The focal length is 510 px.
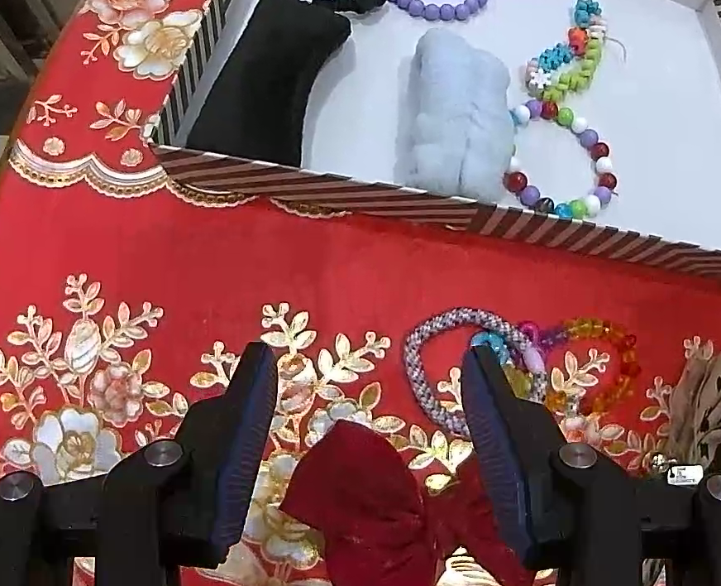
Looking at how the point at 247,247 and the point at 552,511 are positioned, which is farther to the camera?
the point at 247,247

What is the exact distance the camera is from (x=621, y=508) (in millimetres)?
66

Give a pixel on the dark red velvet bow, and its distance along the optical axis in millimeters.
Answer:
(386, 534), 181 millimeters

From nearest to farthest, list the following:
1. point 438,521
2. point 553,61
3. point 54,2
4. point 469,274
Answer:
point 438,521
point 469,274
point 553,61
point 54,2

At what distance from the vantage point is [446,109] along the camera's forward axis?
21.0 cm

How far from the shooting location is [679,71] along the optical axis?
265 mm

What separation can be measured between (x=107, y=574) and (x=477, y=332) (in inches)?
7.37

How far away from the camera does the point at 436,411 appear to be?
0.206 metres

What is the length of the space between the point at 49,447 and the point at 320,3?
274mm

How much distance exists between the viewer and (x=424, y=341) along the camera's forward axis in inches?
8.68

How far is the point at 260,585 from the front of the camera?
7.59 inches

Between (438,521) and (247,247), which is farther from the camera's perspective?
(247,247)

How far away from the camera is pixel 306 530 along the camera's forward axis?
0.657ft

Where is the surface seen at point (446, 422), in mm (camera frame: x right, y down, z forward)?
(35, 54, 204)

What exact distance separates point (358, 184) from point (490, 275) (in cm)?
7.6

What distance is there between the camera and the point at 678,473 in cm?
19.1

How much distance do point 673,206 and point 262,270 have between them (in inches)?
8.62

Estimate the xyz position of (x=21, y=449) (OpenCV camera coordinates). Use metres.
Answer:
(-0.165, 0.082, 0.203)
